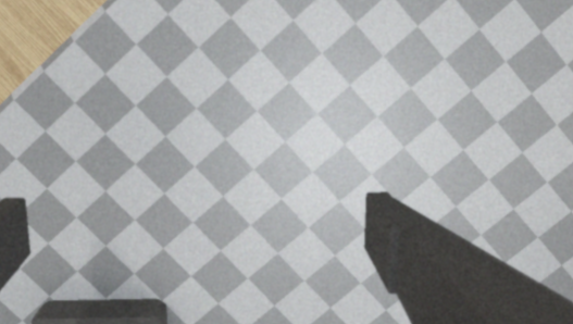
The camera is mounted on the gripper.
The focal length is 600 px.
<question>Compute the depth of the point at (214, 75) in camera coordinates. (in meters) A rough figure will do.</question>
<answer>About 0.17 m.</answer>
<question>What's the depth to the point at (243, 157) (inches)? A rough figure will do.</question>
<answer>About 7 in.</answer>
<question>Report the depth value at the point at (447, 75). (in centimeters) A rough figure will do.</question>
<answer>About 18 cm.</answer>
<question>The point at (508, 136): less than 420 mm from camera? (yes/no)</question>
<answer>Yes.</answer>
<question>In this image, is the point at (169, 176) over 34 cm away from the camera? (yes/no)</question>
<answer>No.</answer>
